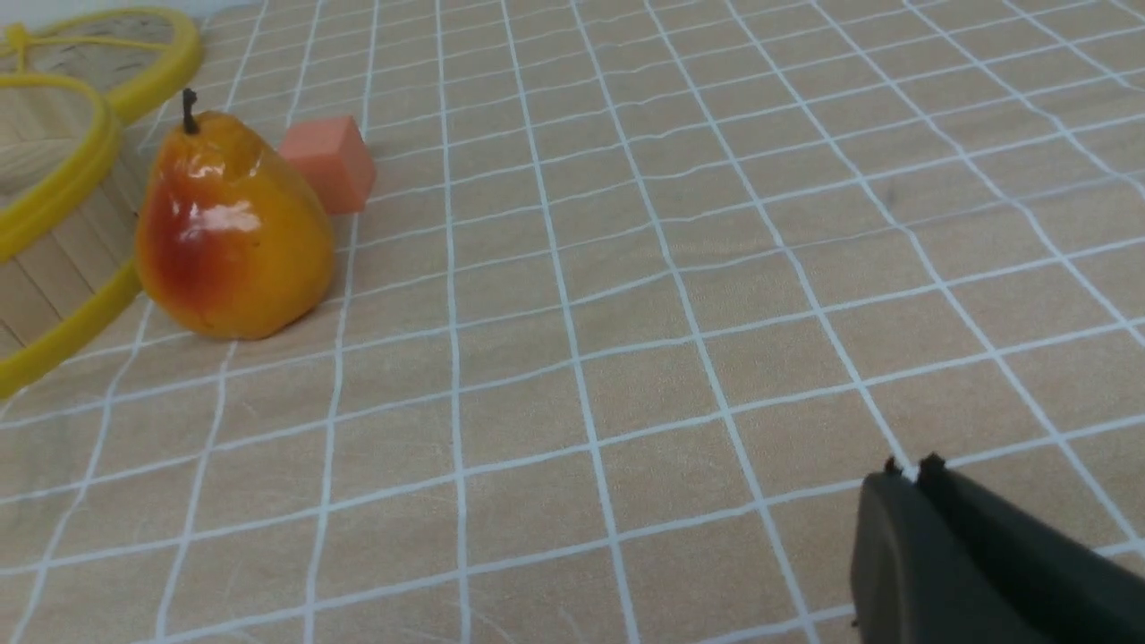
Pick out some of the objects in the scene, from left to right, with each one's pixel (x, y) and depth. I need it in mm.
yellow rimmed basket: [72, 190]; 364 mm
yellow rimmed basket: [138, 58]; 583 mm
red yellow pear: [232, 241]; 318 mm
pink block: [332, 155]; 401 mm

